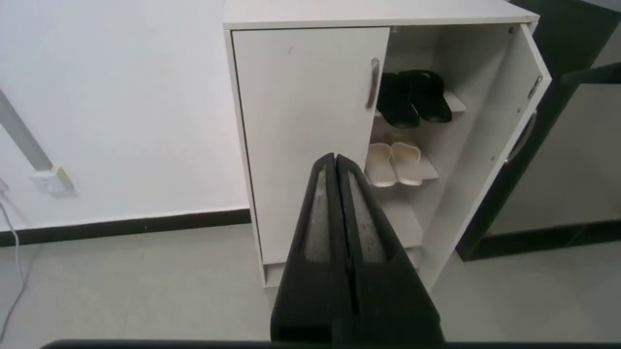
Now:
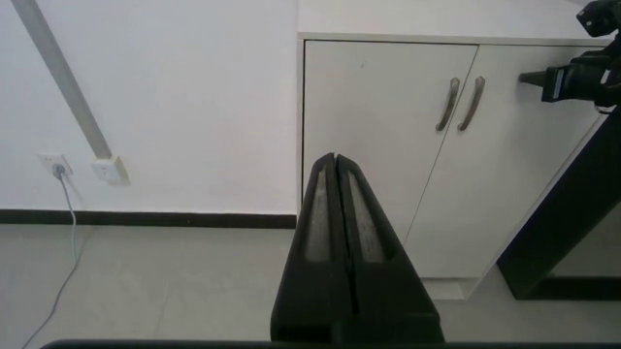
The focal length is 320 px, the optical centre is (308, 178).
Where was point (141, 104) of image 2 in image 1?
[78, 109]
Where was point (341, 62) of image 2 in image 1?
[268, 50]
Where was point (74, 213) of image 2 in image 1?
[16, 233]
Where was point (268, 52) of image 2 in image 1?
[205, 49]
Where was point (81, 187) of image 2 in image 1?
[20, 204]
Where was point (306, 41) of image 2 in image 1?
[232, 31]
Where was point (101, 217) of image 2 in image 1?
[48, 233]
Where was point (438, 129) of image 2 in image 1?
[367, 107]
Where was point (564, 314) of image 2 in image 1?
[504, 269]
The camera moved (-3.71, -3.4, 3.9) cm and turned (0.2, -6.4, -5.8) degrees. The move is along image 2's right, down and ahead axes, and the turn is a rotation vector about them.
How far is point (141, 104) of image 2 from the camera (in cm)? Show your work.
In image 1: (78, 109)
Lens distortion: small
Without the rotation = (78, 109) rotated by (-0.2, 6.4, 5.8) degrees = (136, 95)
Disparity in y = 95 - 104 = -9 px, too small to triangulate
Estimated depth ~ 91.0 cm
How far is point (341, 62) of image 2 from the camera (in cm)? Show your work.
In image 1: (268, 50)
Lens distortion: small
Without the rotation = (268, 50) rotated by (-0.2, 6.4, 5.8) degrees = (317, 50)
Disparity in x = 317 - 341 = -24 px
Pixels from centre = 317 - 308 = 9 px
Depth = (focal length * move right - pixels from centre * move ahead) / disparity = (320 * (-3.71) - 9 * 3.9) / (-24) = (-1187.2 - 35.1) / (-24) = -1222.3 / (-24) = 50.9 cm
